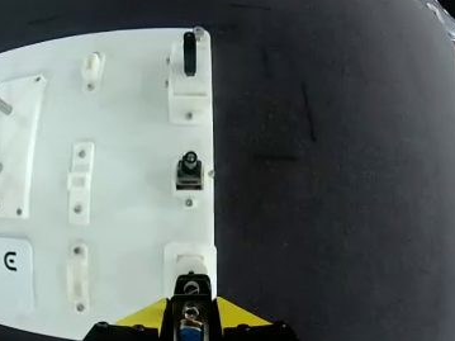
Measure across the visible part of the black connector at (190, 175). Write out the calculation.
Actual span ≈ 2.3 cm
Edges: (190, 151), (190, 189)
Apparent span = 189 − 151 = 38 px
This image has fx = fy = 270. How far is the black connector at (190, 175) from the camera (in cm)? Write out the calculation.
Depth = focal length × actual span / apparent span = 270 × 2.3 / 38 = 16.3 cm
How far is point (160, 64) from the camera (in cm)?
19.0
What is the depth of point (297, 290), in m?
0.192
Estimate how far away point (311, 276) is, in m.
0.194
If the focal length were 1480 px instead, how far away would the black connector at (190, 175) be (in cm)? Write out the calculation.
Depth = focal length × actual span / apparent span = 1480 × 2.3 / 38 = 89.6 cm
